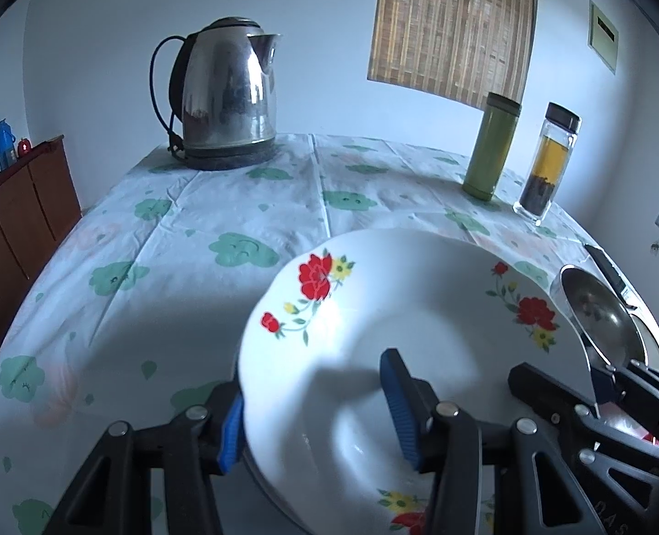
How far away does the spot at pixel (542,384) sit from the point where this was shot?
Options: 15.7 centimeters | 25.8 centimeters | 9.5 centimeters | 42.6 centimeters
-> 9.5 centimeters
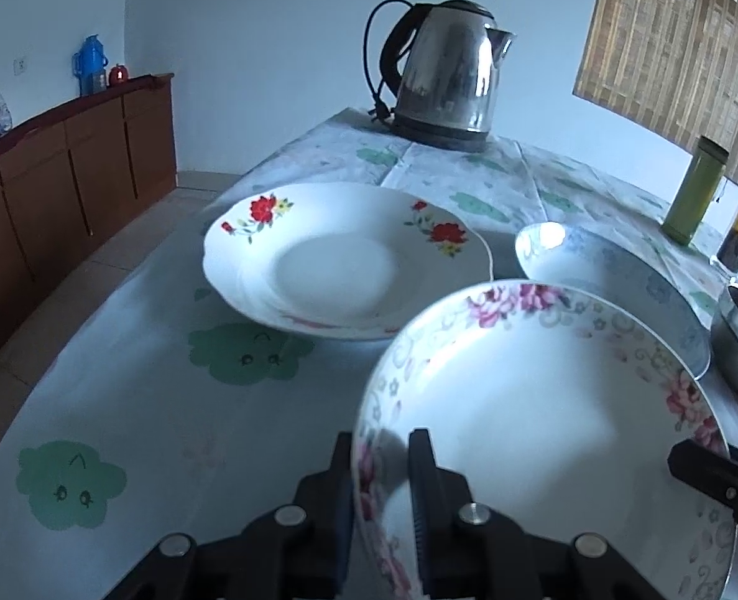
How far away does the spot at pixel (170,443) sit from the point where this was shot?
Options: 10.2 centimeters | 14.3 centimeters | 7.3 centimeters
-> 14.3 centimeters
